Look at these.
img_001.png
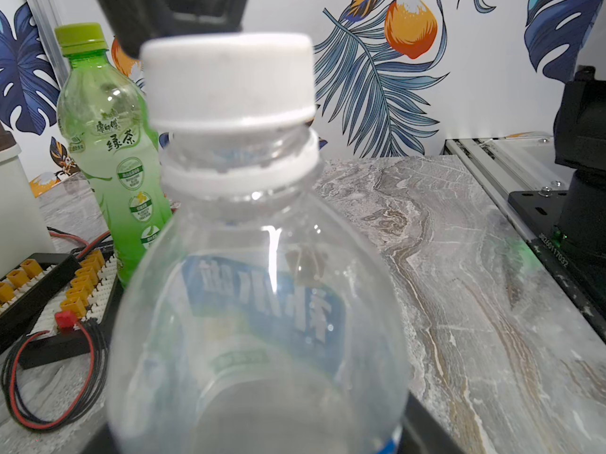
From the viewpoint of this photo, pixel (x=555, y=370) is 23.0 cm away.
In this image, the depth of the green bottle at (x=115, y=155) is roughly 21.7 cm.
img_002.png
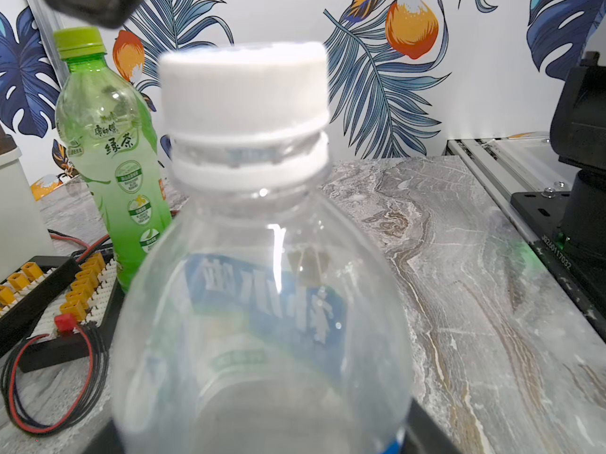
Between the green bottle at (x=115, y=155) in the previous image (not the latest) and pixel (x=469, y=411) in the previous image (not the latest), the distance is 28.1 cm.
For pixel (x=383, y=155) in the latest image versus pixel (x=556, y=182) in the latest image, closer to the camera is pixel (x=556, y=182) in the latest image.
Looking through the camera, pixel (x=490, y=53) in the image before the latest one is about 51.2 cm away.
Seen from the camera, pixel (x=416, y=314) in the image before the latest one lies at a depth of 27.1 cm.
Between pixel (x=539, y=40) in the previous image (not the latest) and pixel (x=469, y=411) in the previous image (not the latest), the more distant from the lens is pixel (x=539, y=40) in the previous image (not the latest).
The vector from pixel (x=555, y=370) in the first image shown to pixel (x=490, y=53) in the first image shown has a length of 46.3 cm.
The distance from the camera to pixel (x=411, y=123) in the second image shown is 57.4 cm.
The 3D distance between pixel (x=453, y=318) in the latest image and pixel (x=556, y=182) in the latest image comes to 26.8 cm.
